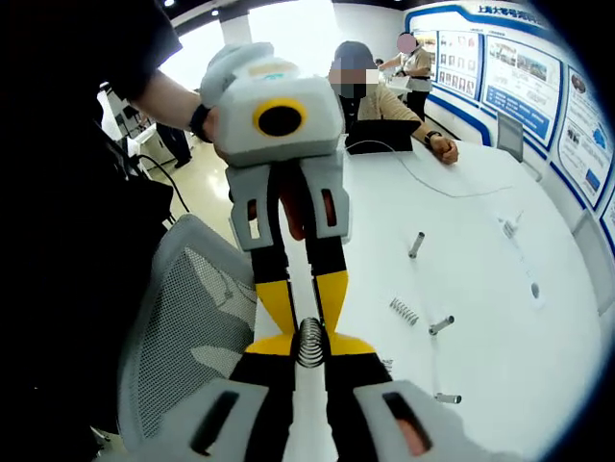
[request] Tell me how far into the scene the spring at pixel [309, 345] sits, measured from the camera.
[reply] 107 millimeters
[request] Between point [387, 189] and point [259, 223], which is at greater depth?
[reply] point [387, 189]
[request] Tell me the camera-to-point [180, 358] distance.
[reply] 191 millimeters
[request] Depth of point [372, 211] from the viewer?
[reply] 410 millimeters
